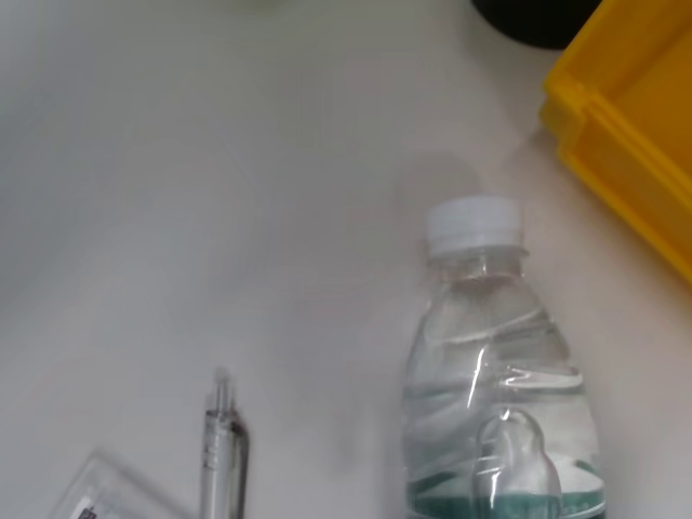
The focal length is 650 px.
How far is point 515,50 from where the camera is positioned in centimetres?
25.8

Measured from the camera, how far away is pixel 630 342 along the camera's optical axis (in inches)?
9.35

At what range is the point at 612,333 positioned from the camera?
0.238 m

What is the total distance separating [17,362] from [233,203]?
3.99 inches

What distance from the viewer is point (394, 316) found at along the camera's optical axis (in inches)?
9.62

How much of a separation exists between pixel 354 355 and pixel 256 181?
0.255 ft

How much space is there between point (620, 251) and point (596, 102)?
0.072m

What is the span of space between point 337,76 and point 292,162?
0.040 m

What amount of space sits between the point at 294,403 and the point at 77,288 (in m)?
0.096

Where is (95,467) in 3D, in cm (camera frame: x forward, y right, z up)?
(24.4, -9.5, -7.6)

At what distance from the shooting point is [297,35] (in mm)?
267

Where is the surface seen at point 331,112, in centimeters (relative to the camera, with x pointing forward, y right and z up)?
(25.9, -0.9, 5.9)

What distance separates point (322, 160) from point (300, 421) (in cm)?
10.0

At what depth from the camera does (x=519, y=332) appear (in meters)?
0.206

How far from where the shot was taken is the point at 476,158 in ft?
0.827

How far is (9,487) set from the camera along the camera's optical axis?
24.5cm

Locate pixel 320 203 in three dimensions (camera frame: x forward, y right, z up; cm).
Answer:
(25.3, -1.3, 2.2)

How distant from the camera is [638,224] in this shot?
0.218 meters
